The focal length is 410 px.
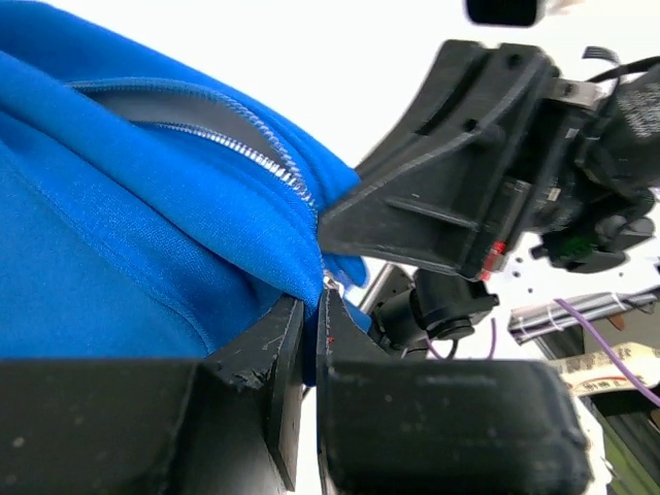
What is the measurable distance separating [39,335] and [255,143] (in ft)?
0.321

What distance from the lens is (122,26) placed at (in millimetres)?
464

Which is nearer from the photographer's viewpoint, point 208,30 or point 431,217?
point 431,217

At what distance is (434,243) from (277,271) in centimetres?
9.5

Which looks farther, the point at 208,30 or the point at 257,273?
the point at 208,30

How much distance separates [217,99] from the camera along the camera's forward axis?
13.9cm

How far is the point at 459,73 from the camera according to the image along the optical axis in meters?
0.184

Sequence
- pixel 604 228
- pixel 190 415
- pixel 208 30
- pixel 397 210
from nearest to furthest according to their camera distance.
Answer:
1. pixel 190 415
2. pixel 397 210
3. pixel 604 228
4. pixel 208 30

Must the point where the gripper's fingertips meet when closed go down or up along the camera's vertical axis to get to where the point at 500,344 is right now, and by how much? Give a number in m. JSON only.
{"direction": "down", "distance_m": 0.150}

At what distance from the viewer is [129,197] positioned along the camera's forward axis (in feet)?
0.416

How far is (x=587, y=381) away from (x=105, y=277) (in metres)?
0.772

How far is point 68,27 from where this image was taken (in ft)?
0.503

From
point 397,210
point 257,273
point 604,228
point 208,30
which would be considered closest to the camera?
point 257,273

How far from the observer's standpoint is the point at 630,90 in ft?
0.693

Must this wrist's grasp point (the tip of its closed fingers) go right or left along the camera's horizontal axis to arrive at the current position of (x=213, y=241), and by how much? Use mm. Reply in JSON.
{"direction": "left", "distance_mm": 29}

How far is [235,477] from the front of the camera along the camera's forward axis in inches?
2.13

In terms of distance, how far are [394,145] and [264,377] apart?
5.12 inches

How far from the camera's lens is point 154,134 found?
0.463 feet

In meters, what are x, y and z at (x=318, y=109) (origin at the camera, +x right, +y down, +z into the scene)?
(-0.020, -0.235, 0.673)

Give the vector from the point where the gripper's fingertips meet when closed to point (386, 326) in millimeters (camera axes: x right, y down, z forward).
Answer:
(77, 78, 362)

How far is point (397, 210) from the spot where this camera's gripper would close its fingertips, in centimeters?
5.2

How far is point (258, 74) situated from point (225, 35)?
0.069 metres

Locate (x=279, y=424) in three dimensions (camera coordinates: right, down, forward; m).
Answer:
(-0.009, 0.030, 0.070)

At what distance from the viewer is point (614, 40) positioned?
51.7 centimetres

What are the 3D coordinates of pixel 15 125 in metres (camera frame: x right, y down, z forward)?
(-0.103, -0.041, 0.131)

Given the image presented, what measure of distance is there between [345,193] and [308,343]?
6.4 centimetres

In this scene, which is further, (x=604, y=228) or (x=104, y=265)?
(x=604, y=228)
